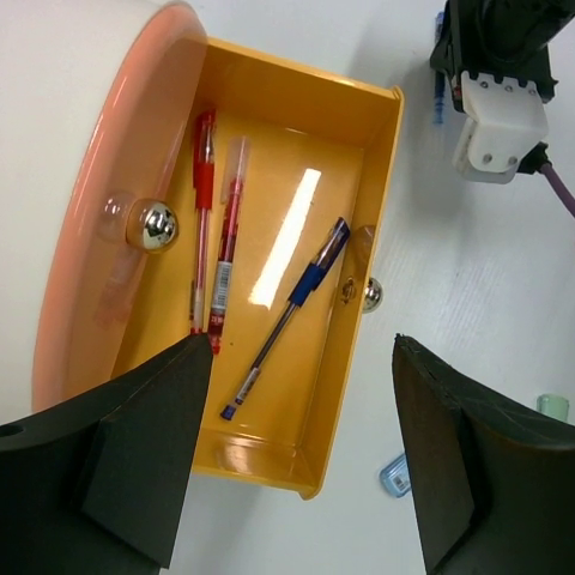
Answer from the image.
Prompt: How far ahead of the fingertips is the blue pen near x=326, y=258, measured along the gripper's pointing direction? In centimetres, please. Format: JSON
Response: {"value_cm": 13.0}

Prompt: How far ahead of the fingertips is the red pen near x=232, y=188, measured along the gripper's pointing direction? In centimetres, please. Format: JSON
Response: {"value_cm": 16.2}

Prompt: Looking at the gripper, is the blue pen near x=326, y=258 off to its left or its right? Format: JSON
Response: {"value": "right"}

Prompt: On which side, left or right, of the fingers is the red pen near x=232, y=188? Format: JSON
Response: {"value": "left"}

